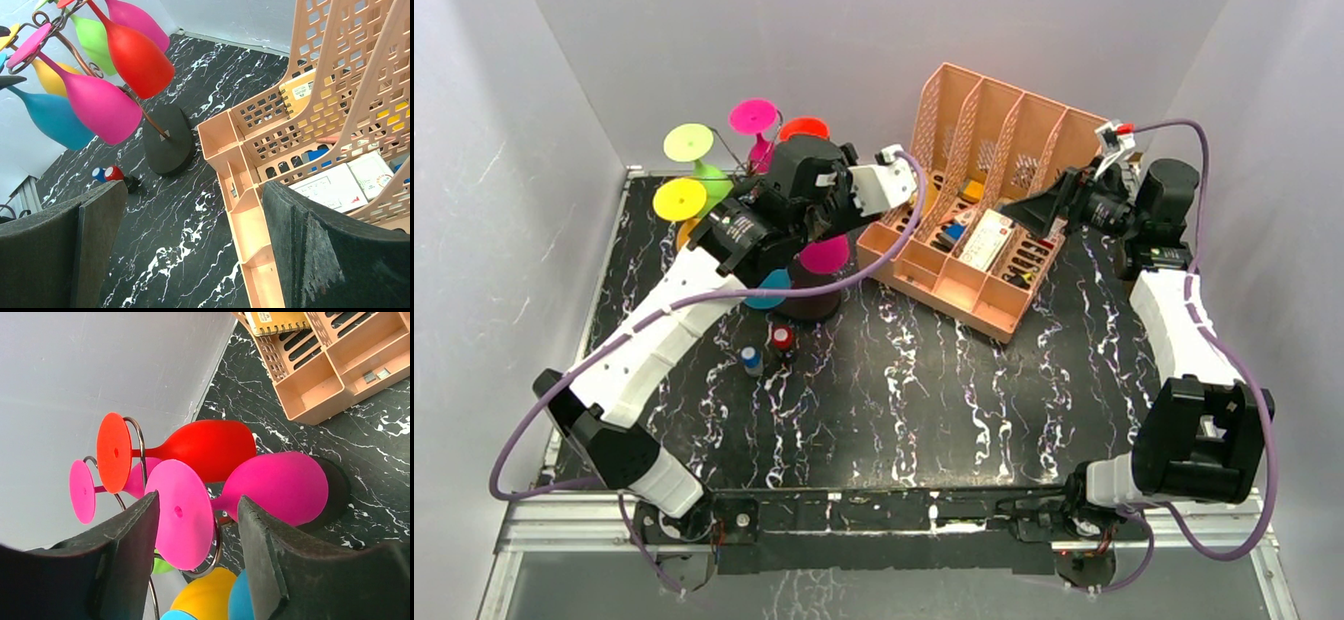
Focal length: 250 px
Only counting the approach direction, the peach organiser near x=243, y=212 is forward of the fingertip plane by 0.107 m.
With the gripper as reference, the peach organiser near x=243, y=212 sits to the right.
